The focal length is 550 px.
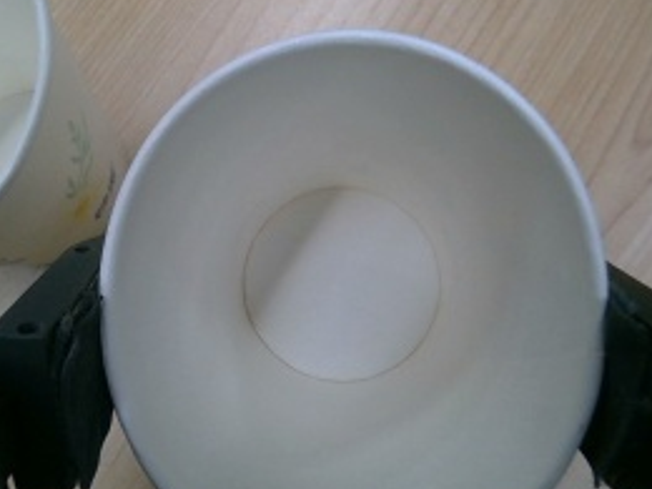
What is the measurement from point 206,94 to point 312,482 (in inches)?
2.49

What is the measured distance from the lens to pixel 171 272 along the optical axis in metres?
0.092

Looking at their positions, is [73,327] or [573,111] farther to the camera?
[573,111]

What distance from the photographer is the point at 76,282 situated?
76 millimetres

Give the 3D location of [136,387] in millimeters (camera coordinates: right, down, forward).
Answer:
(-29, 22, 79)

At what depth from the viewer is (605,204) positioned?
6.69 inches

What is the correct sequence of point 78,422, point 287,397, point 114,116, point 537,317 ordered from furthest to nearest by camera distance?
point 114,116 → point 287,397 → point 537,317 → point 78,422

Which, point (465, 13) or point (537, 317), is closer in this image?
point (537, 317)

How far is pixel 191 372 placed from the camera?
0.092 meters

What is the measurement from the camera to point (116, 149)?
0.484 ft

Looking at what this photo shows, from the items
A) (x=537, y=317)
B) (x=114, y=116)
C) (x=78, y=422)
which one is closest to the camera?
(x=78, y=422)

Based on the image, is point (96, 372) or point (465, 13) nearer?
point (96, 372)

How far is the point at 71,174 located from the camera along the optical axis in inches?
4.20

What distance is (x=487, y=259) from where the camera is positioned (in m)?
0.103

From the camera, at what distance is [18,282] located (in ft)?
0.502

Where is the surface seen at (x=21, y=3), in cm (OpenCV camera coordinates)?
(-6.9, -5.5, 11.8)

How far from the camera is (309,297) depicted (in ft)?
0.450

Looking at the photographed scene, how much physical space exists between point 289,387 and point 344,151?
0.052 meters

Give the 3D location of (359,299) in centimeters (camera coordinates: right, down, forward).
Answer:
(0.8, 1.4, 13.6)

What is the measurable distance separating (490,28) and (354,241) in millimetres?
86

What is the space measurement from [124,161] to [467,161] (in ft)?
0.346

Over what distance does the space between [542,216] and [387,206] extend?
52mm

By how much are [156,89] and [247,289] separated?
73 millimetres
